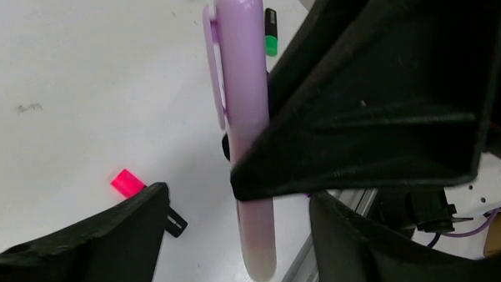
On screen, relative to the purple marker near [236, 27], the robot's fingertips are lower.
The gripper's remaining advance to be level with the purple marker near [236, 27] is 0.8 cm.
